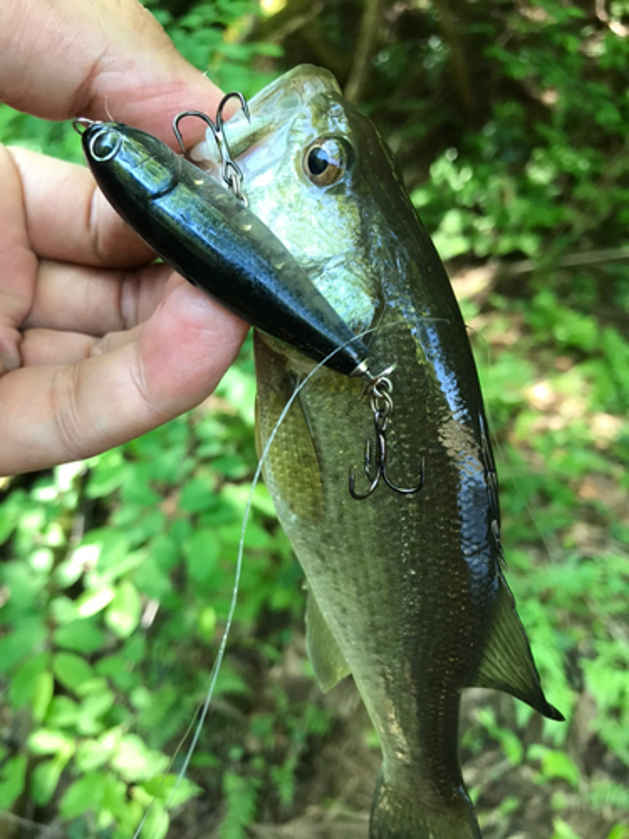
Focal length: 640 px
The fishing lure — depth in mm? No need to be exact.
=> about 137 mm
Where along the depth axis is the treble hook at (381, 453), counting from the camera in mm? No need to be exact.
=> about 149 mm
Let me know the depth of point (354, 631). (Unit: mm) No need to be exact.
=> about 179 mm
